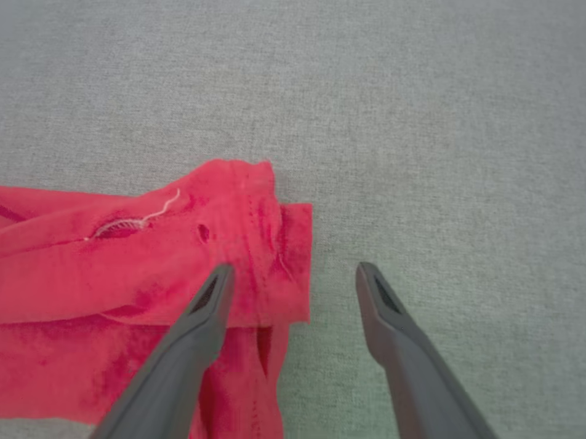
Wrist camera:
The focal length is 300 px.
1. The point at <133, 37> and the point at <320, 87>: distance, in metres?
0.138
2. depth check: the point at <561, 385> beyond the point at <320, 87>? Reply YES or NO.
NO.
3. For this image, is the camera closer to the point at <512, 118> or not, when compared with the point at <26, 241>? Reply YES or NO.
NO.
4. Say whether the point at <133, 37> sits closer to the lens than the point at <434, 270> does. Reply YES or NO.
NO.
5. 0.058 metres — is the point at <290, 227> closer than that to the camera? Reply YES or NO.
NO.
